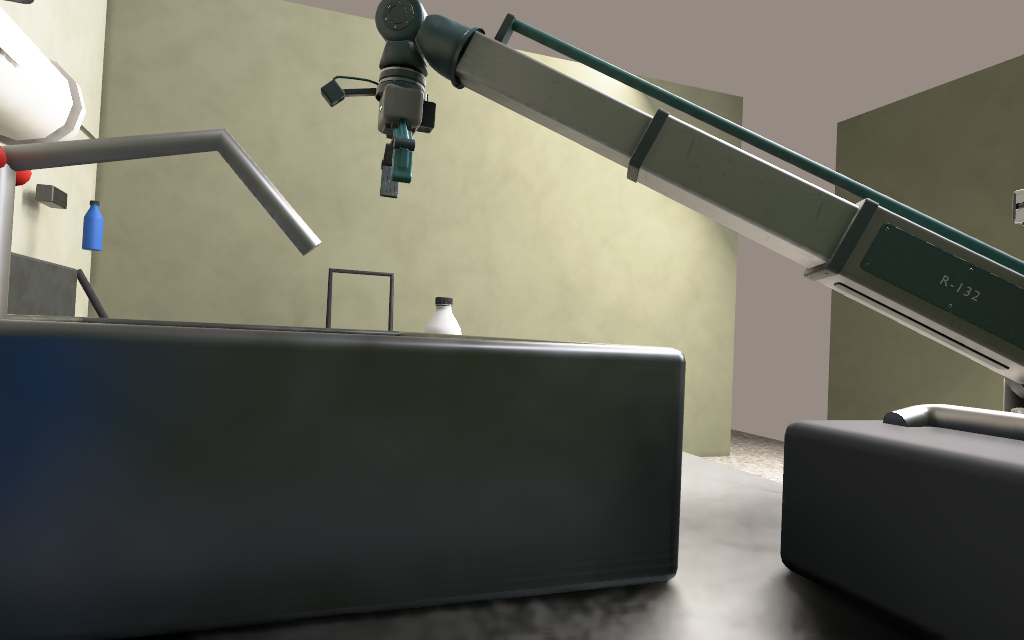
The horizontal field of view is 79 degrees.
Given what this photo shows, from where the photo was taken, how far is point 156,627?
0.257 meters

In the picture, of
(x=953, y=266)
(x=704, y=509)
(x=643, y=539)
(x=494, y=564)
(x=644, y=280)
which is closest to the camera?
(x=494, y=564)

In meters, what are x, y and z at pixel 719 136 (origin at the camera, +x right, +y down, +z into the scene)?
(1.827, -1.616, 5.491)

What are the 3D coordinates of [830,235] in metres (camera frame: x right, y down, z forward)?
(0.379, -0.101, 0.743)

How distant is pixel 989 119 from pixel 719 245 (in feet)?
7.039

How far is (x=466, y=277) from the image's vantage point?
4.704 meters

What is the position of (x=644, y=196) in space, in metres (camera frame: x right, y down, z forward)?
(1.111, -1.036, 5.230)

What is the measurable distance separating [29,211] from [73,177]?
0.653 metres

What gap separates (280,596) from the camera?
273 millimetres

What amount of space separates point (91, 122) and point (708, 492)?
4403mm

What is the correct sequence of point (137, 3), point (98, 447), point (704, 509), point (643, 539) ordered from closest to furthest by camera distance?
1. point (98, 447)
2. point (643, 539)
3. point (704, 509)
4. point (137, 3)

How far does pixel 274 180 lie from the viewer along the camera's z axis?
13.949ft

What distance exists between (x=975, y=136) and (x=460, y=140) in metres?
3.998

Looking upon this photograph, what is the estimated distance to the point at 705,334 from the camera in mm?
5427

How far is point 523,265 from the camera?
4.860 metres

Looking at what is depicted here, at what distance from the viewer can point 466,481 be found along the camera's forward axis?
302 millimetres

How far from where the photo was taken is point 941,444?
0.299m

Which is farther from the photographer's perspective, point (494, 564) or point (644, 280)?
point (644, 280)

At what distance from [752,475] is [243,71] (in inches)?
176.75

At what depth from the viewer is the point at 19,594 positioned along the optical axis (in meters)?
0.241

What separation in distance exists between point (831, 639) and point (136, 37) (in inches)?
192.48

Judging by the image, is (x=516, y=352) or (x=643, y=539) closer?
(x=516, y=352)
